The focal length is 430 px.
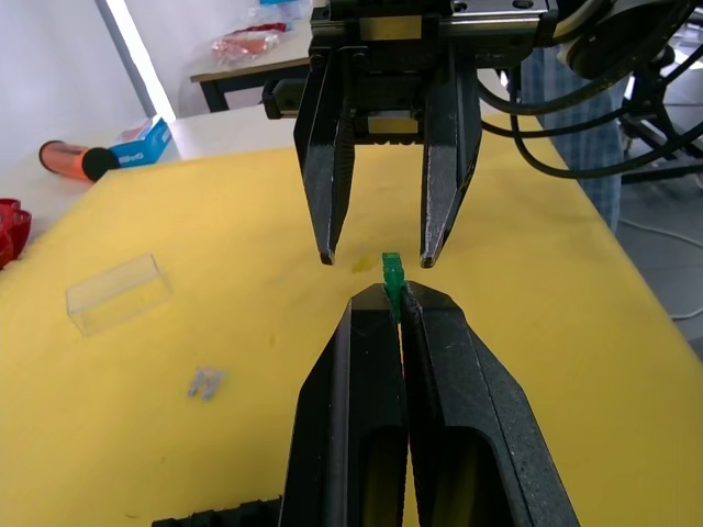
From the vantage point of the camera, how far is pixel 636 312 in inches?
9.01

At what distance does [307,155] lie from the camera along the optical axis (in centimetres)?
13.1

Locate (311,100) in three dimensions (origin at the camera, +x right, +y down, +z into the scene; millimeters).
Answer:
(-12, -52, 143)

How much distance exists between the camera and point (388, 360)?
68 millimetres

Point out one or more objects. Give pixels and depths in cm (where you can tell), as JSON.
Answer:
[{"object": "clear cover", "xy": [116, 293]}, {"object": "grey fuse", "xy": [203, 382], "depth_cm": 24.5}]

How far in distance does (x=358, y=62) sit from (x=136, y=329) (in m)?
0.236

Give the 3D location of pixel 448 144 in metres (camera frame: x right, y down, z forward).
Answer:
(0.029, -0.033, 0.125)

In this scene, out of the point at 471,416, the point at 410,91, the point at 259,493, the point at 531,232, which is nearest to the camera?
the point at 471,416

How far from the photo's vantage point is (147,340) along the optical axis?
0.281m

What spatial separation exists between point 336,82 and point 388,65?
0.062ft

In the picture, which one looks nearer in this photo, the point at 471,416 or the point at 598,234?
the point at 471,416

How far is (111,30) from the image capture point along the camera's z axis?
3.411 ft

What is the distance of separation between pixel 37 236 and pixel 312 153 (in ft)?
1.480

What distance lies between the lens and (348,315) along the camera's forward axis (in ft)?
0.255

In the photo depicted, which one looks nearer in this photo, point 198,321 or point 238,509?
point 238,509

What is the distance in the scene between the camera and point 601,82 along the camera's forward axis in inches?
8.36

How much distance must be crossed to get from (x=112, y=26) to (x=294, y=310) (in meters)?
1.099

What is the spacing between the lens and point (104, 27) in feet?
3.314
